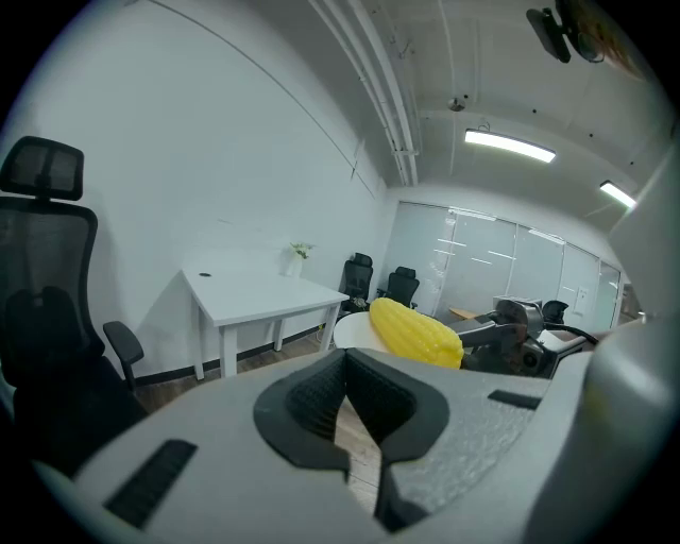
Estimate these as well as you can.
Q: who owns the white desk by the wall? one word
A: unknown
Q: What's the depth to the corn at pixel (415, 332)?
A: 0.15 metres
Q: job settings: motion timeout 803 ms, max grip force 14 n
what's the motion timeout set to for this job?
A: 803 ms
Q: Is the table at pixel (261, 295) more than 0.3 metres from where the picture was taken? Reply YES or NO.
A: YES
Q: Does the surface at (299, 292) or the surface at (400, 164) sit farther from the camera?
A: The surface at (400, 164)
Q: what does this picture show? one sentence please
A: a wide fisheye view from a gripper in a white office-like room, with a yellow corn-shaped object ahead, a white desk, some black chairs and glass panels at the back.
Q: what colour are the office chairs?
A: they're black
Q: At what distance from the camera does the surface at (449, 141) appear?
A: 2.12 metres
